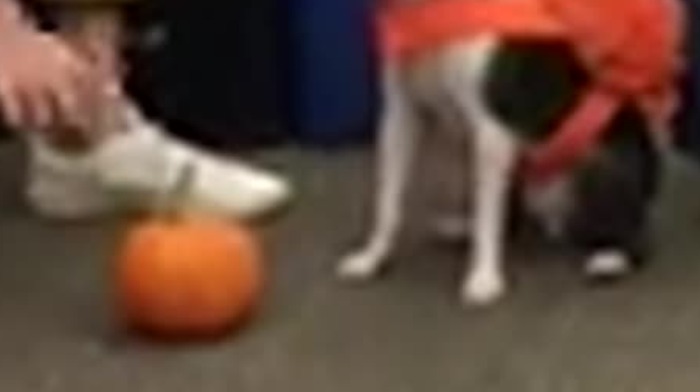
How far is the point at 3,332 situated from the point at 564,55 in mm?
518

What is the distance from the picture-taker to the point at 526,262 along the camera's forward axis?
6.46 feet

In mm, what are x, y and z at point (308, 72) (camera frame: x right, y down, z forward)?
(-44, -129, 2339)

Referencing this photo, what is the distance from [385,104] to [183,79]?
40cm

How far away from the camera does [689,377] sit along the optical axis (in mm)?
1707

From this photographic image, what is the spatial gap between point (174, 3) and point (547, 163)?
1.88 ft

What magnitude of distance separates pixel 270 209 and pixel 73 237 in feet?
0.62

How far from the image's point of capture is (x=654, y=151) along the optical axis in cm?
196

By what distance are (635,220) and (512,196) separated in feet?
0.38

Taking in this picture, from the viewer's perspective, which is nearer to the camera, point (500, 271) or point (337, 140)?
point (500, 271)

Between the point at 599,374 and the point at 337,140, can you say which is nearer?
the point at 599,374

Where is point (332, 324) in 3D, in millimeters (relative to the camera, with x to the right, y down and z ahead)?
(-14, 104, 1818)

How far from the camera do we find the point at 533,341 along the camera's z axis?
69.9 inches

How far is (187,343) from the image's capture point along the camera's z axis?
1.77 metres

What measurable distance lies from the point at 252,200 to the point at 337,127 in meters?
0.27

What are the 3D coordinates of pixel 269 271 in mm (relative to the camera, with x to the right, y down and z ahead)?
(-70, 66, 1944)

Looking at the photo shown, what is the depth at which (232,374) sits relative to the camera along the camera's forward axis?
1710mm

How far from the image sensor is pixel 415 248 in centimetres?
202

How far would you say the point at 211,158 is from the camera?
2.16 m

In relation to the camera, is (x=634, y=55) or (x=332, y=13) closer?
(x=634, y=55)

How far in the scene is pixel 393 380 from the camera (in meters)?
1.70
